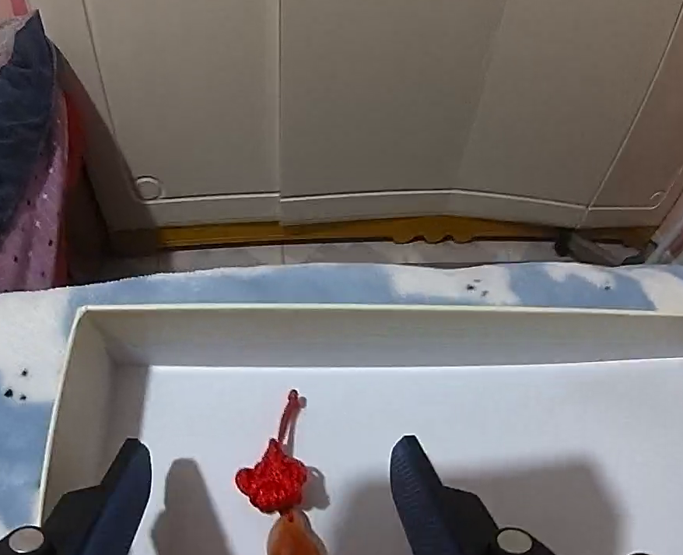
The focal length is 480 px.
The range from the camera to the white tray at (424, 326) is 140 mm.
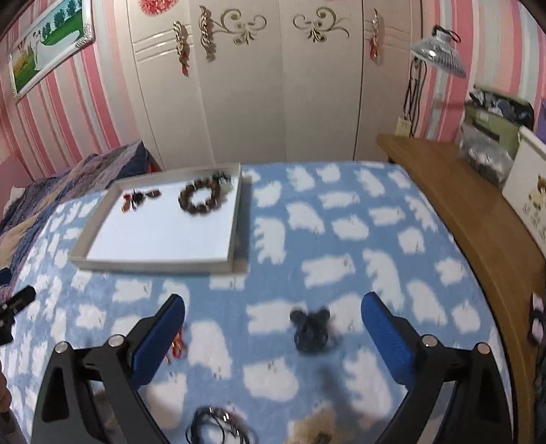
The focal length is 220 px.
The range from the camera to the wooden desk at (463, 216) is 356 mm.
